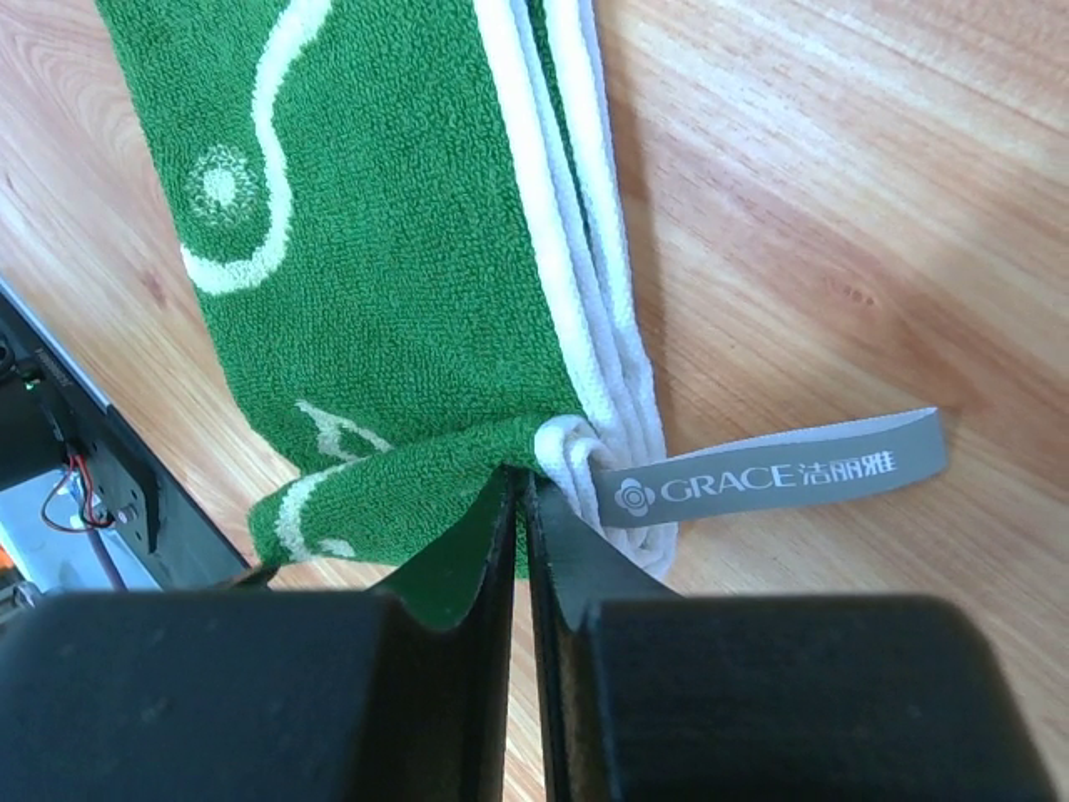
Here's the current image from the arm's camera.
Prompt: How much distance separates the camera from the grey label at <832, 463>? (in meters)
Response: Approx. 0.107 m

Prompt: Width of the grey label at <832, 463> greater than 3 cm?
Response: No

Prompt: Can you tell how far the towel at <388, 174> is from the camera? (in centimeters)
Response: Approx. 13.4 cm

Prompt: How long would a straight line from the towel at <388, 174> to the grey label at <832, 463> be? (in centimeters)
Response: Approx. 10.2 cm

